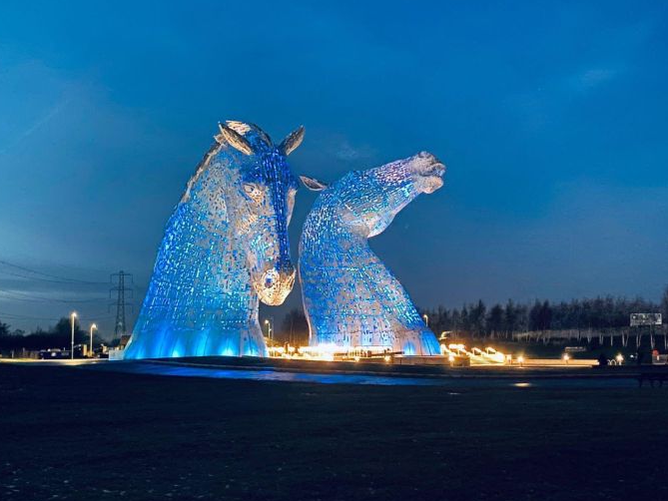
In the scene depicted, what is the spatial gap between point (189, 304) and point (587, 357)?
38447 mm

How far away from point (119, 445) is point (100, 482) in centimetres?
271

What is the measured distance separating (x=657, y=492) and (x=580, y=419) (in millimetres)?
5977

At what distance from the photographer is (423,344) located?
133 ft

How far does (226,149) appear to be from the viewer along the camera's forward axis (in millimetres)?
33049

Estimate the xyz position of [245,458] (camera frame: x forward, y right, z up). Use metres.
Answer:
(8.98, -1.11, -2.60)

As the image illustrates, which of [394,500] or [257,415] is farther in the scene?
[257,415]

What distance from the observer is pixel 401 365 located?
106 feet

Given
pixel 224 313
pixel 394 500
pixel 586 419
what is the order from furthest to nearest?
pixel 224 313
pixel 586 419
pixel 394 500

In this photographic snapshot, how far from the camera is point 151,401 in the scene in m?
17.5

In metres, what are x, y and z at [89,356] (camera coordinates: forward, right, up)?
(68.50, -23.34, -10.15)

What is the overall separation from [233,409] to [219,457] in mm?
6383

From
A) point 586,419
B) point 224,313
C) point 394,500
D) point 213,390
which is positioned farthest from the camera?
point 224,313

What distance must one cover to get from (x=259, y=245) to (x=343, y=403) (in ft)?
52.8

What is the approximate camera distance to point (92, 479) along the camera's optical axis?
7684 mm

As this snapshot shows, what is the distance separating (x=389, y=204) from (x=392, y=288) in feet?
15.8

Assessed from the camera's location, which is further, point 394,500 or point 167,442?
point 167,442

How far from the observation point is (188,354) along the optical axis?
3517cm

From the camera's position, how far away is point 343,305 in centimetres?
4010

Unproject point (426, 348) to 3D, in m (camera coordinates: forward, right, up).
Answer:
(40.55, 5.24, -5.55)

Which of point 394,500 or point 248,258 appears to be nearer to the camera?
point 394,500

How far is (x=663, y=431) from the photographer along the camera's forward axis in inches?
438

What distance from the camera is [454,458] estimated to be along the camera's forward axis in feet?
29.0
